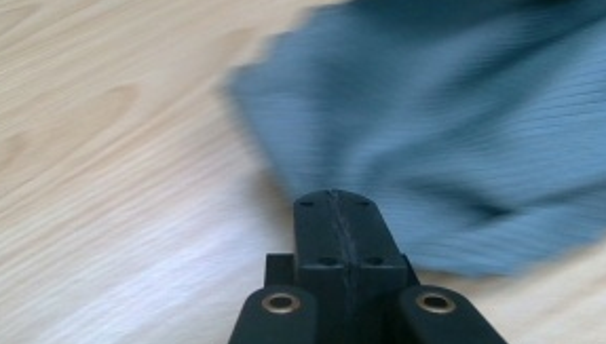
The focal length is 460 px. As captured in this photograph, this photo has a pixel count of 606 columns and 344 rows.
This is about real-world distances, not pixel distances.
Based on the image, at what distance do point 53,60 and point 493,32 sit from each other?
15.8cm

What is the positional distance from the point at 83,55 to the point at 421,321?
0.17 meters

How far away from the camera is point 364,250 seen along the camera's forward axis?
0.08 meters

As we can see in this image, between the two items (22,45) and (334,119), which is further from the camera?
(22,45)

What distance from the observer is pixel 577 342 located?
0.407ft

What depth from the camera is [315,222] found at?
90mm

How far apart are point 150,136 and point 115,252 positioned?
0.140ft

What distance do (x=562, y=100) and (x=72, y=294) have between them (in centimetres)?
14.9

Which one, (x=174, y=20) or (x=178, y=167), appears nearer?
(x=178, y=167)

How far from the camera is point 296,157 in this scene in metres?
0.12

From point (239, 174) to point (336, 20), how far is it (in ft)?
0.19

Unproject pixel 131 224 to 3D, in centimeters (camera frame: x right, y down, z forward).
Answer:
(-5.4, 1.7, 14.3)

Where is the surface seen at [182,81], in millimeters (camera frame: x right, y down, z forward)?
(-44, -33, 170)

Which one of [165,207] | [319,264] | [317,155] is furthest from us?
[165,207]

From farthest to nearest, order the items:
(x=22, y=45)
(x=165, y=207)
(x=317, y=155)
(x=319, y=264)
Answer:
(x=22, y=45) > (x=165, y=207) > (x=317, y=155) > (x=319, y=264)

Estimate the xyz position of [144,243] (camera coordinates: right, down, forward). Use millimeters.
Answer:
(-49, 22, 140)

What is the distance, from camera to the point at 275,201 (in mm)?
146

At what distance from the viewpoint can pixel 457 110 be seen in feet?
0.46

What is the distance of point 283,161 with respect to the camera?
0.12 metres

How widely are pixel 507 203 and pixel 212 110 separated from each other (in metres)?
0.10

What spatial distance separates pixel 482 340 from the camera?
0.202ft

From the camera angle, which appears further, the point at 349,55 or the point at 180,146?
the point at 180,146

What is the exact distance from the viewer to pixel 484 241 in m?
0.12
